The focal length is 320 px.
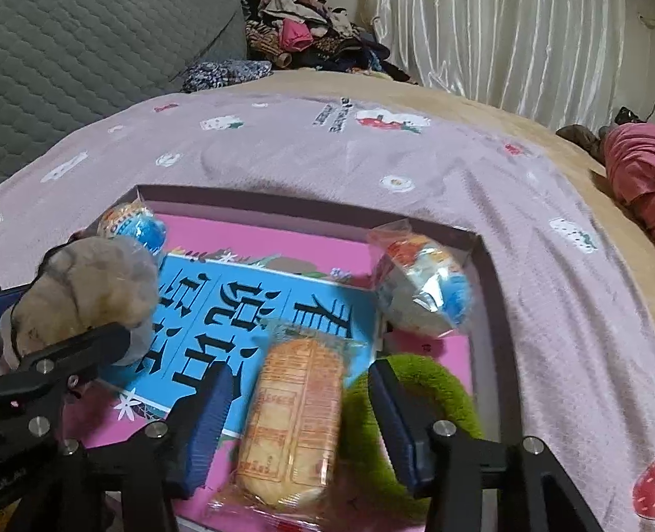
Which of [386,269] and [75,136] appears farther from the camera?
[75,136]

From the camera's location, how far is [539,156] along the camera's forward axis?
52.5 centimetres

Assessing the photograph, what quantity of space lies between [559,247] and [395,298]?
241 millimetres

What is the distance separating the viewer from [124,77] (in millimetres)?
635

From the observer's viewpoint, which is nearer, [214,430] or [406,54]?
[214,430]

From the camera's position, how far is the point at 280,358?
0.450ft

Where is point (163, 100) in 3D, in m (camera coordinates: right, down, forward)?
(-0.394, -0.420, 0.625)

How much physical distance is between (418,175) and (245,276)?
231mm

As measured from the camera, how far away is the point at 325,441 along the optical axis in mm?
109

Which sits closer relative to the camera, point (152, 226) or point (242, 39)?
point (152, 226)

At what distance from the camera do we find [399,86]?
1041mm

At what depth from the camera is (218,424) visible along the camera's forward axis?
0.090 meters

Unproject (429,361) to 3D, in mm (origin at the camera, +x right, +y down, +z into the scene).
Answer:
(51, 47, 146)

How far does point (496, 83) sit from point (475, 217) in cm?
228.8

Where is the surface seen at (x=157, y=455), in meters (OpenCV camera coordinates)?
(-0.042, 0.047, 0.059)

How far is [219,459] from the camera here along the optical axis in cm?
12.0

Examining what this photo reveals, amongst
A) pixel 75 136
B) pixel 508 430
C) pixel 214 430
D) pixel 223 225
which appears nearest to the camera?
pixel 214 430

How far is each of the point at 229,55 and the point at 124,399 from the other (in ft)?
4.750

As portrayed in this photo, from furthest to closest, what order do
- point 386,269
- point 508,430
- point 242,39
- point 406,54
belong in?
1. point 406,54
2. point 242,39
3. point 386,269
4. point 508,430

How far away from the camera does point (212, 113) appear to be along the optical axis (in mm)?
501

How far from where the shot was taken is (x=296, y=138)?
1.313 feet

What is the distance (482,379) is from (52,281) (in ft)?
0.717

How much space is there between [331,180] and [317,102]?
38.4 centimetres
